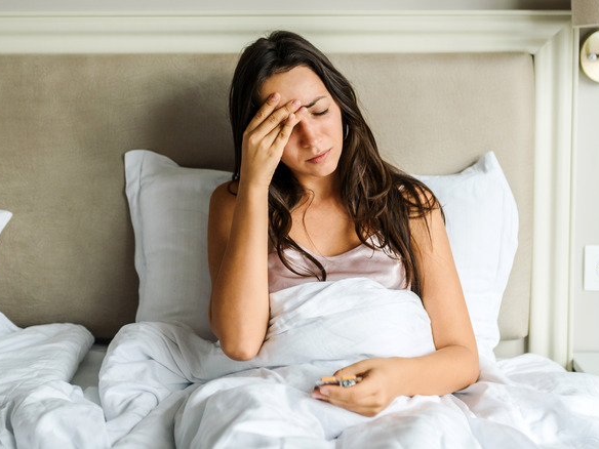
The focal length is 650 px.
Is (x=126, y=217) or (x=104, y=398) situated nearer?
(x=104, y=398)

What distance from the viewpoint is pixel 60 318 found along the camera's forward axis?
160 cm

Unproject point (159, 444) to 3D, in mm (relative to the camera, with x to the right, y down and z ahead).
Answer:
(-220, 347, 1047)

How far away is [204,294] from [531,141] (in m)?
0.84

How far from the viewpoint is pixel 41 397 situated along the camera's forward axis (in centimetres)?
111

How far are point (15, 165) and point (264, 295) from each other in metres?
0.76

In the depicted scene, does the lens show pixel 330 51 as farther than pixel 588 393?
Yes

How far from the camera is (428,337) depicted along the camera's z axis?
123cm

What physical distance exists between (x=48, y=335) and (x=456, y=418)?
0.96 meters

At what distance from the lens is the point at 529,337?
159 cm

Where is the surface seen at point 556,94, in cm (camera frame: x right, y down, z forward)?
(61, -31, 152)

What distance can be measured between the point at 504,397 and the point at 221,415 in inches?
20.3

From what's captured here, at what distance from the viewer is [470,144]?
152 centimetres

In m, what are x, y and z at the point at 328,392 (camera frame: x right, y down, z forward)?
(0.05, 0.27, 1.03)

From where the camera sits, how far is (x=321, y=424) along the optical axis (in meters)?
1.02

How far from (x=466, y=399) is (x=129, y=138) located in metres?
0.96

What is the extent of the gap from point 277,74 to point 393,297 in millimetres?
469

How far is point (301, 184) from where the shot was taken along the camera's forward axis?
138cm

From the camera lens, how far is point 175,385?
4.26 ft

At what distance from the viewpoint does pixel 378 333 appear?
3.79ft

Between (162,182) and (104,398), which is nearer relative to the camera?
(104,398)
